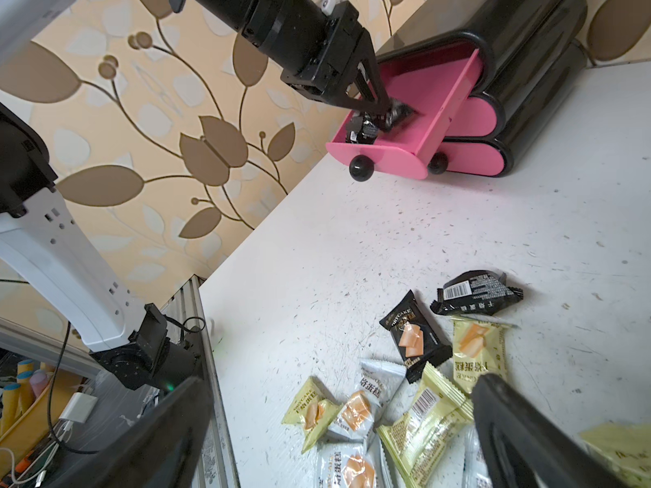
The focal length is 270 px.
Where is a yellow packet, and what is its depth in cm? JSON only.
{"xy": [439, 414], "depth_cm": 22.5}
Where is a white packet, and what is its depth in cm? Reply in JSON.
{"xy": [382, 375], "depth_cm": 28.3}
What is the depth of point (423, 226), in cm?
39.1
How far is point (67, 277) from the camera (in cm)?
32.2
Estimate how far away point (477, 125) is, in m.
0.334
